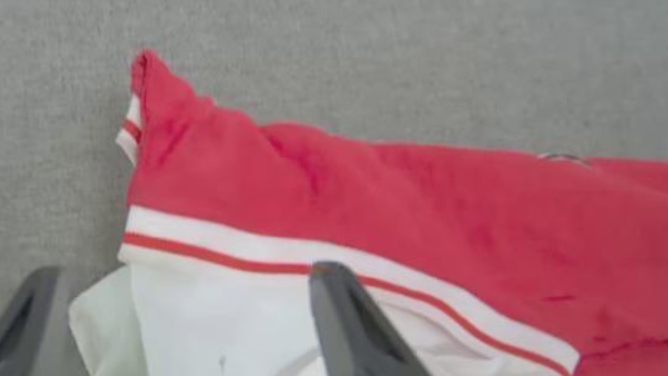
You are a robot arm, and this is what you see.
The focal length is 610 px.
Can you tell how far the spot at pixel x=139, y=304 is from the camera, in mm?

162

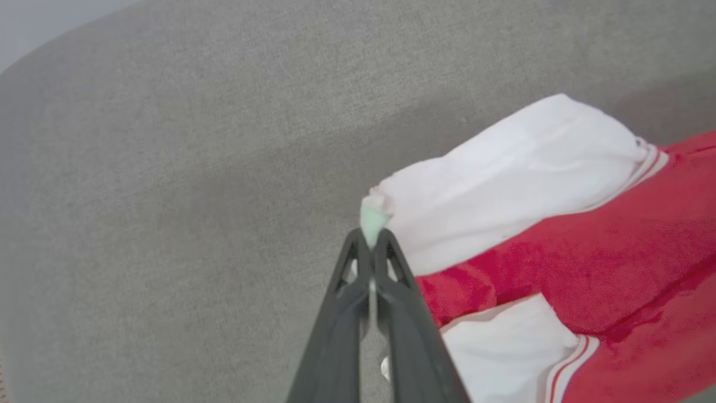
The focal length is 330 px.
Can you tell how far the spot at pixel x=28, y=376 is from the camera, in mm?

286

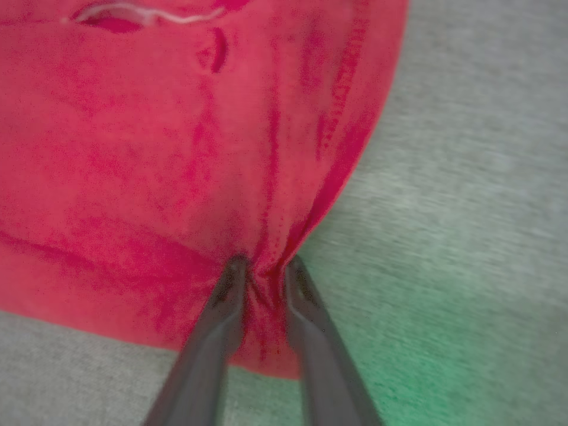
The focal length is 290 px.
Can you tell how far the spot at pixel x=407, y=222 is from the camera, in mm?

86

